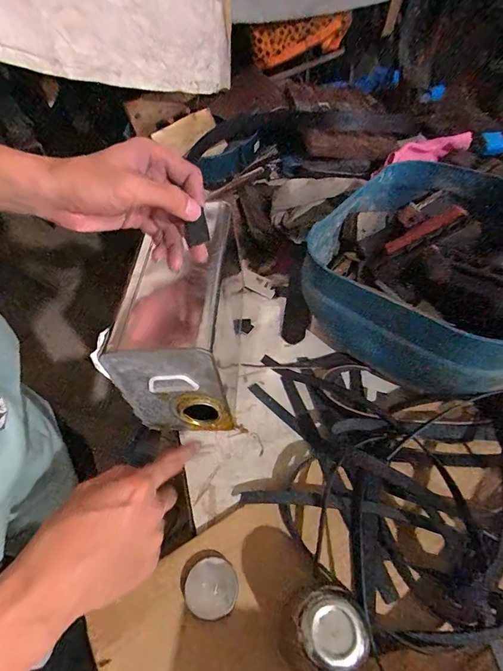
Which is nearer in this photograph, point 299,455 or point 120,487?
point 120,487

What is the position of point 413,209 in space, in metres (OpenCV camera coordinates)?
(0.219, -0.170, 0.521)

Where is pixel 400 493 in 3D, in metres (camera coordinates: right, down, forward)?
(0.150, 0.159, 0.389)

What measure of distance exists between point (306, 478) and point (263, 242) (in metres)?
0.372

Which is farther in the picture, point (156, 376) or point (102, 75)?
point (102, 75)

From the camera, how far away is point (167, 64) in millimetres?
772

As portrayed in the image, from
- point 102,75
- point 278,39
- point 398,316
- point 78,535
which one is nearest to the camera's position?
point 78,535

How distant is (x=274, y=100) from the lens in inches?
37.28

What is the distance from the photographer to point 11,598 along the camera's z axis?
0.245 metres

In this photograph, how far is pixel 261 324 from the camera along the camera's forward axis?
1.850 ft

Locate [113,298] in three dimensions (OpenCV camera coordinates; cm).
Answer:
(-15.1, -4.1, 42.2)

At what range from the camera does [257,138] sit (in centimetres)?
84.1

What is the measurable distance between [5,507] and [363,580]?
1.053 ft

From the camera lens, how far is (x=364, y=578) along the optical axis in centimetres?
35.9

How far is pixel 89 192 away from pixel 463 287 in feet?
1.408

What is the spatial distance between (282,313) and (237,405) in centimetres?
16.2

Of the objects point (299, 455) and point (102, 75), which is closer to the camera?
point (299, 455)

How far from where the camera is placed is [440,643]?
1.060 feet

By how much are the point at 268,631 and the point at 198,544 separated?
0.096 m

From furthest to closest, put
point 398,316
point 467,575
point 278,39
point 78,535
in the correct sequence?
point 278,39, point 398,316, point 467,575, point 78,535

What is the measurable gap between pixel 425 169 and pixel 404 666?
0.547 meters

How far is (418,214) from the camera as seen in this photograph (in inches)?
20.51

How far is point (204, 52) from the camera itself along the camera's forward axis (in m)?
0.795
